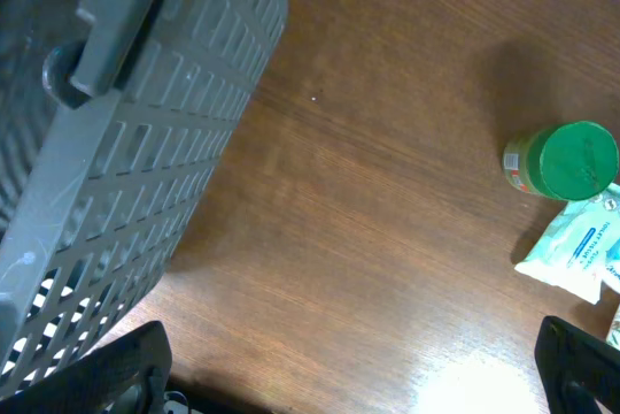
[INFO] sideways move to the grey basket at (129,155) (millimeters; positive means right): -106
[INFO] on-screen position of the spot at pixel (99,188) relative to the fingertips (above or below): above
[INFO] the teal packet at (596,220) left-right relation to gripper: right
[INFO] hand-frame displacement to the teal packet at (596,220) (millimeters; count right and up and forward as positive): (226, -92, 238)
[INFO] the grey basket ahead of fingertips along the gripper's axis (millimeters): 96
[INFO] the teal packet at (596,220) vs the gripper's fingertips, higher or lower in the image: higher
